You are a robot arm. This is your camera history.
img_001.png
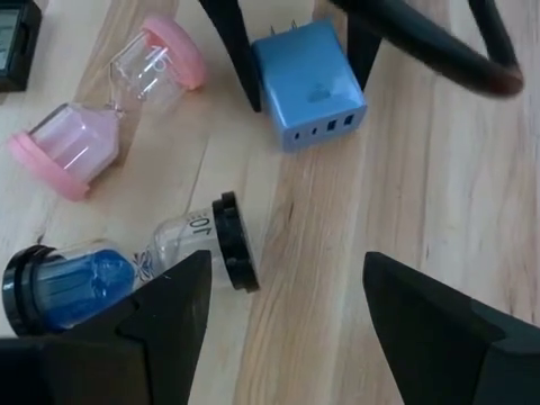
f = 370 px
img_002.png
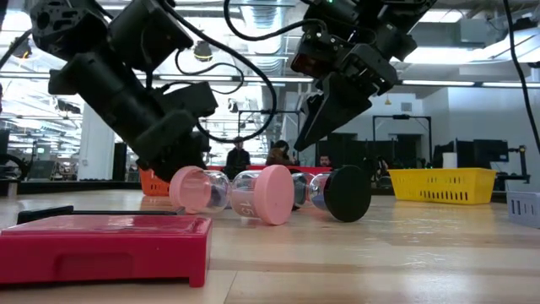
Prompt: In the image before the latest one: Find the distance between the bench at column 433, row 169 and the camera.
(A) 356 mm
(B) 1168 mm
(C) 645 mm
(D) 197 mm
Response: D

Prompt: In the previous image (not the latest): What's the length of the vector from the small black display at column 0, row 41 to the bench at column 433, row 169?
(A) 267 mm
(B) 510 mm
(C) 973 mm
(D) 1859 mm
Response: A

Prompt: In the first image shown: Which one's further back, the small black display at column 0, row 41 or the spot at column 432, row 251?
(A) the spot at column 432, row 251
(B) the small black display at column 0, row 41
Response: B

